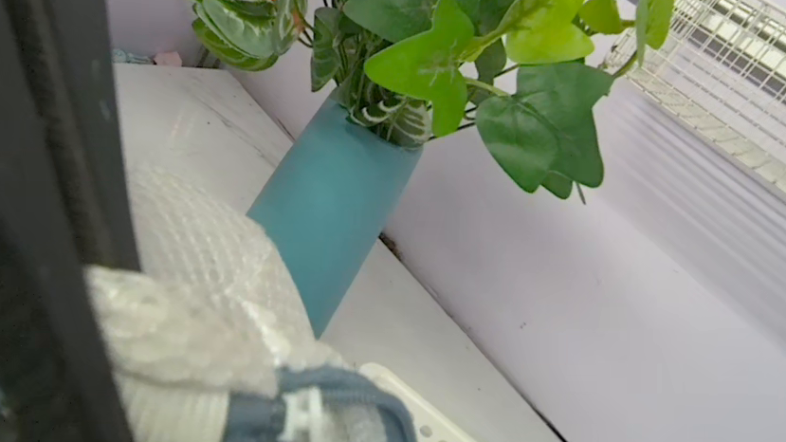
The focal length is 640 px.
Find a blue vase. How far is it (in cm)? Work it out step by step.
Location: (326, 200)
Opposite edges: (267, 183), (372, 244)
Size in pixels = √((372 − 267)² + (244 − 183)²) = 121 px
Real size ≈ 8.1 cm
Depth = focal length × real size ÷ size in pixels = 640 × 8.1 ÷ 121 = 42.8 cm
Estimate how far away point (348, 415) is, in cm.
9.5
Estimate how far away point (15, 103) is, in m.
0.067
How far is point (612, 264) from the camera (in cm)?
59.6
